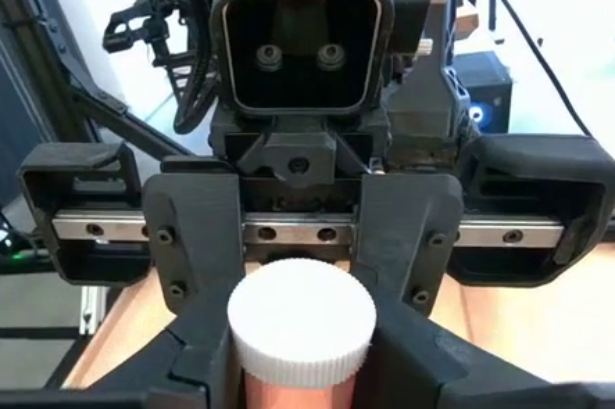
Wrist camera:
Query: Can you estimate how wide the cap near [300, 319] actually is? Use cm.
Result: 2.5 cm
Query: What is the depth value of the cap near [300, 319]? Use cm.
Result: 7.9 cm
